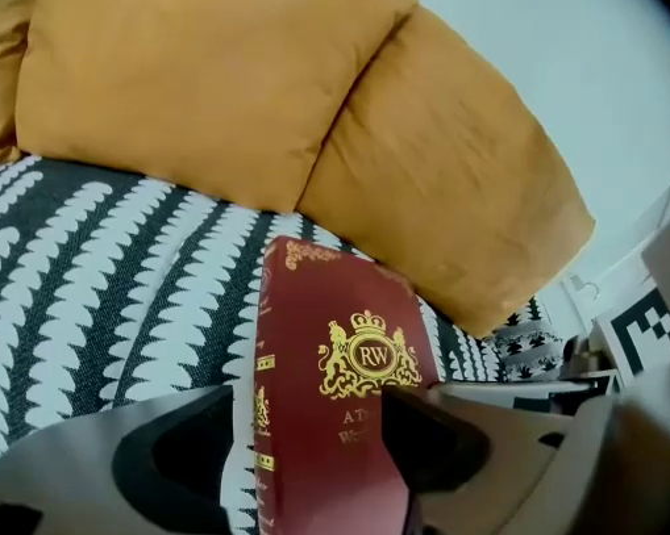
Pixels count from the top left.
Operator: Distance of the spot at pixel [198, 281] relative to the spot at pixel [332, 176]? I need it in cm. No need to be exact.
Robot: 21 centimeters
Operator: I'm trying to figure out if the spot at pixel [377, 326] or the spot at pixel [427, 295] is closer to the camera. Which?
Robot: The spot at pixel [377, 326]
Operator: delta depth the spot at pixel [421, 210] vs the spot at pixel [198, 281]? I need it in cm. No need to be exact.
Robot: 11 centimeters
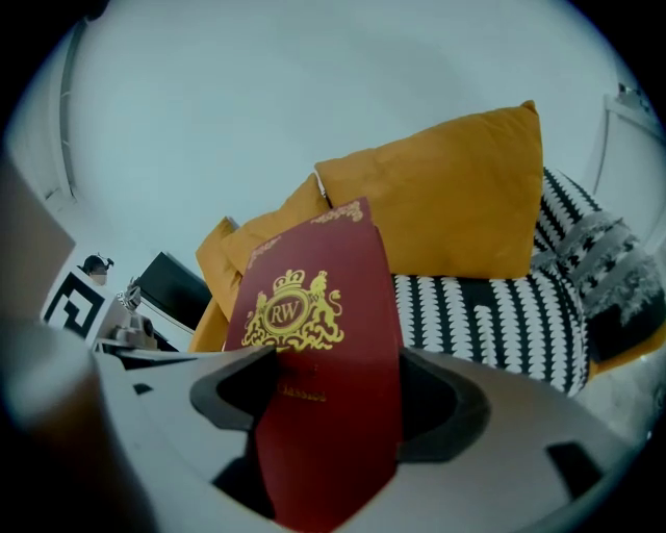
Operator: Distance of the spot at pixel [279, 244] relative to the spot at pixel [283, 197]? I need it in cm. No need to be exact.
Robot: 53 centimeters
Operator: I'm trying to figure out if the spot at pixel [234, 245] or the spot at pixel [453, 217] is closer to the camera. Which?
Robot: The spot at pixel [453, 217]
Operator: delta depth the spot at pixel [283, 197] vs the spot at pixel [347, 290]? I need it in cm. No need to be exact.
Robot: 48 centimeters
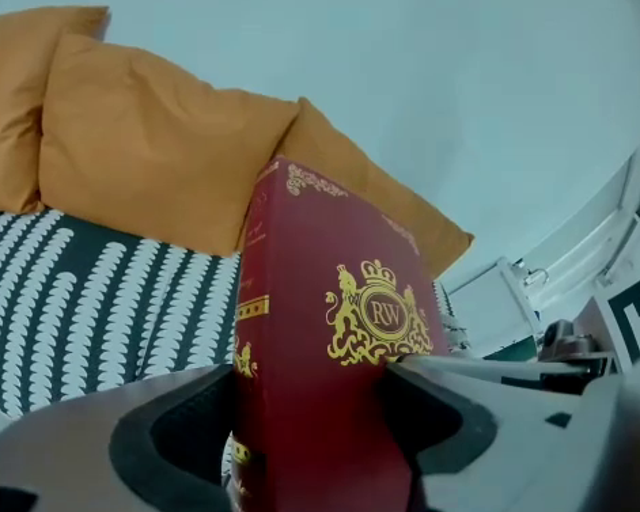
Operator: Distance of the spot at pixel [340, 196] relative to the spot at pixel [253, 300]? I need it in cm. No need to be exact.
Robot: 8 centimeters
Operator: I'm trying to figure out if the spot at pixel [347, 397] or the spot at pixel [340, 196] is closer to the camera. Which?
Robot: The spot at pixel [347, 397]
